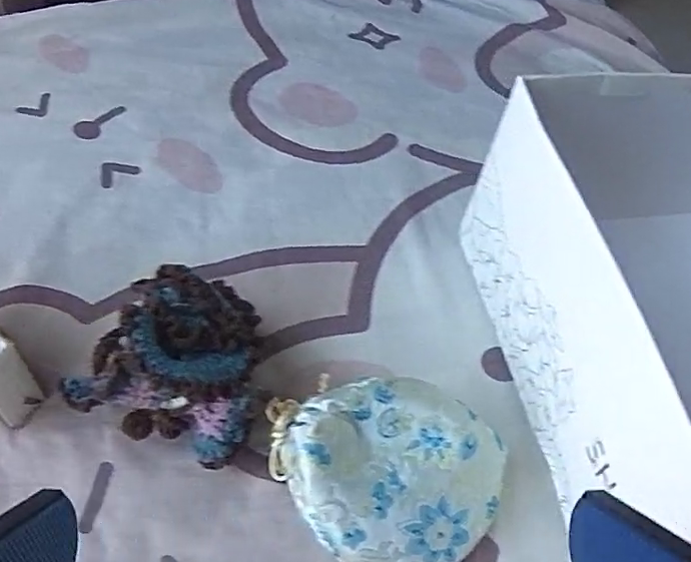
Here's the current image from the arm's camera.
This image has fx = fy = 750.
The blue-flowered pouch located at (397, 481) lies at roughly 30.4 centimeters from the camera.
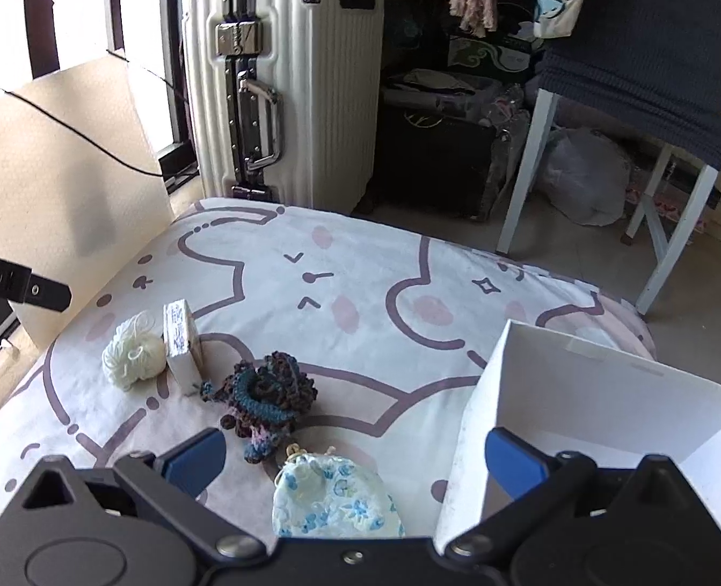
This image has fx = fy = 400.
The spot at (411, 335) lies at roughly 40.8 centimeters from the camera.
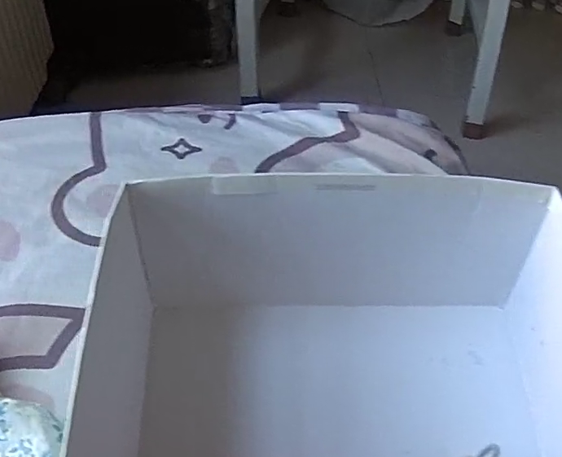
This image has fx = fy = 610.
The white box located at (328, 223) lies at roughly 37.0 centimeters from the camera.
